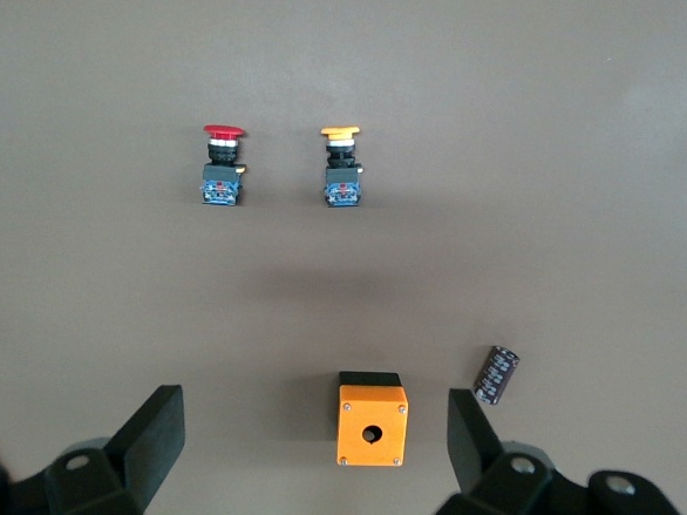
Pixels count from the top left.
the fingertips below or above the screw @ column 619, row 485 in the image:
above
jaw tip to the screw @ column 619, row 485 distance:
10 centimeters
